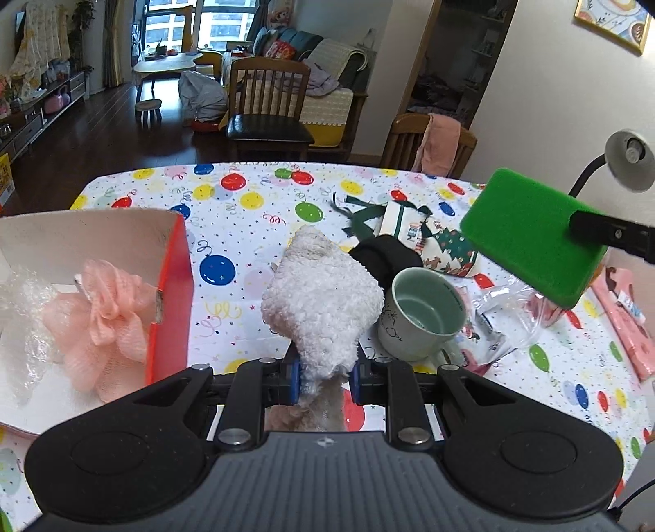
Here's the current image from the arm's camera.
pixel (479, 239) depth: 22 cm
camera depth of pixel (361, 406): 27 cm
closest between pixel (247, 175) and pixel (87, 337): Pixel (87, 337)
